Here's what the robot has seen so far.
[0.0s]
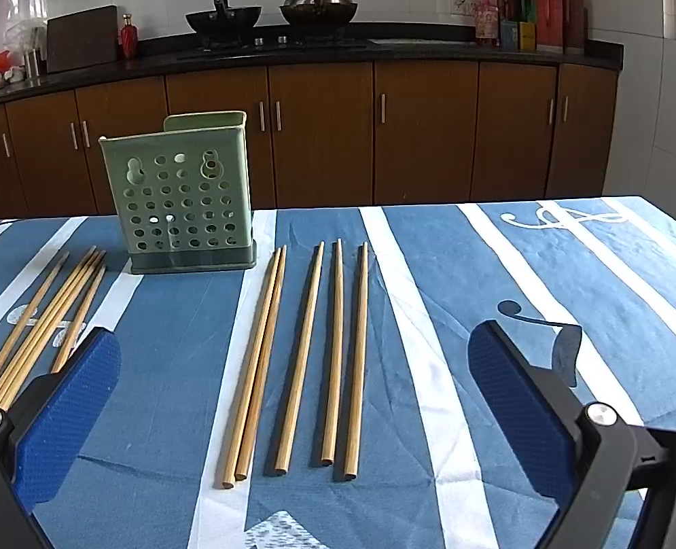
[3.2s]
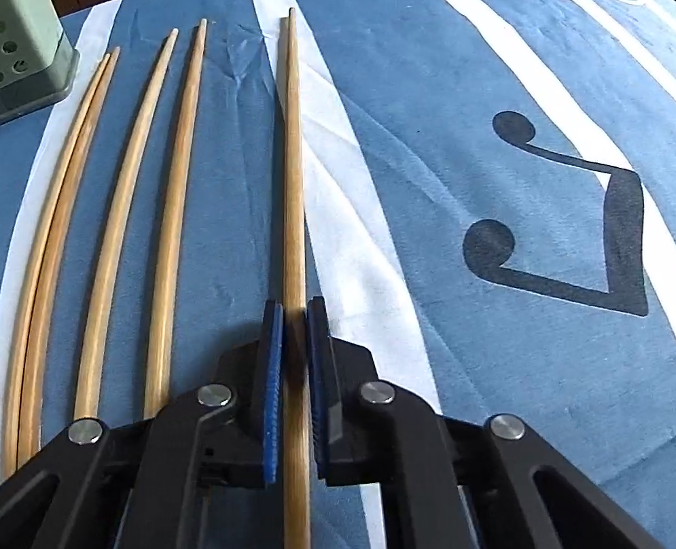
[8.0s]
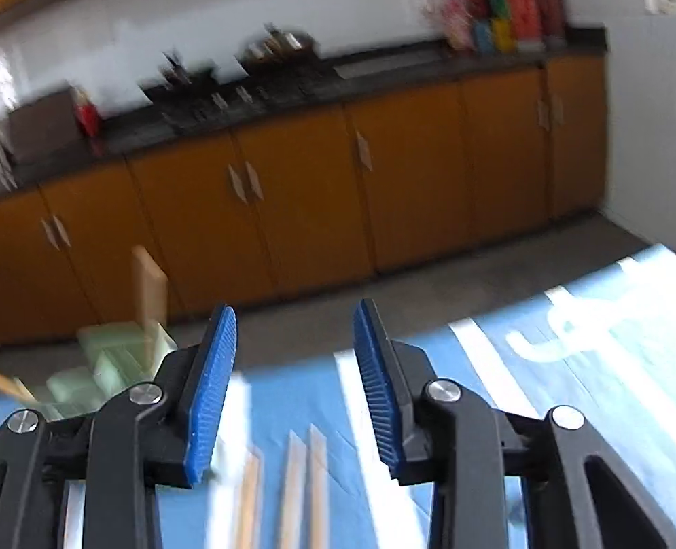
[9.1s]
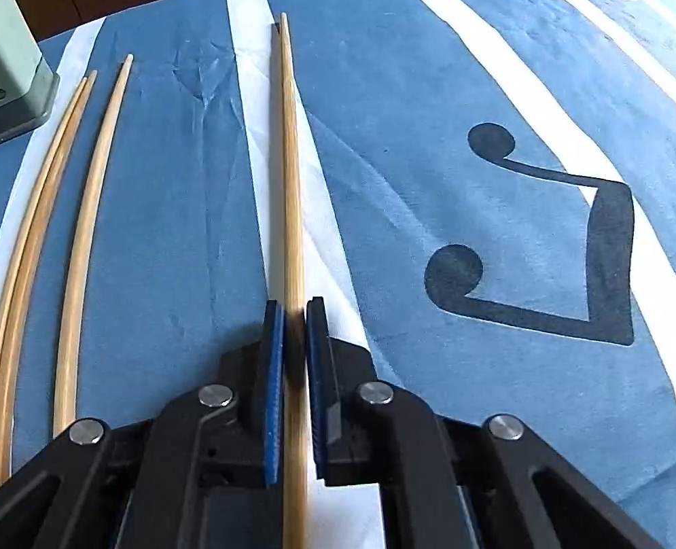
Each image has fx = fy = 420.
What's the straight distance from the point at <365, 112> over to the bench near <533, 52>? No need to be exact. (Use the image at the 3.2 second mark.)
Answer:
12 cm.
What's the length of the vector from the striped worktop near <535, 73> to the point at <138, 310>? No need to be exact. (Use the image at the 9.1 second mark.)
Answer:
22 cm.
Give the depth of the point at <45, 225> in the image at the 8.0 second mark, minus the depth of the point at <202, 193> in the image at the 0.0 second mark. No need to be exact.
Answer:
92 cm.
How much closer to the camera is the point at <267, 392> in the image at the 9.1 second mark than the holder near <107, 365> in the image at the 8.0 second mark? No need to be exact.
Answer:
22 cm.
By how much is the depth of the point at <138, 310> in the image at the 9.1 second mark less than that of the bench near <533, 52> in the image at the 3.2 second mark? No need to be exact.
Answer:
7 cm.
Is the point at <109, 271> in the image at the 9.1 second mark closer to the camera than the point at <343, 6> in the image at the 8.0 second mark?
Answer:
Yes.
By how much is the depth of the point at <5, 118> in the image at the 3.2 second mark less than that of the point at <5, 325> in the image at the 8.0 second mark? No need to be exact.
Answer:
129 cm.
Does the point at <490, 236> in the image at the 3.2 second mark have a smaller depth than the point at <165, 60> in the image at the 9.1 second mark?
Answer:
Yes.
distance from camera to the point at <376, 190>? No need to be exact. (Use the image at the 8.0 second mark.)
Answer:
143 cm.
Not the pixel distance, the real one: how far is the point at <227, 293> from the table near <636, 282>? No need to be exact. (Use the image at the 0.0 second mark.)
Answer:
42 cm.
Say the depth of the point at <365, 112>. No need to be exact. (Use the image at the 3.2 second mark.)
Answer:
18 cm.
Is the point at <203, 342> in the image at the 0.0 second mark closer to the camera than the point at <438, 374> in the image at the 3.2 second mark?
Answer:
No.
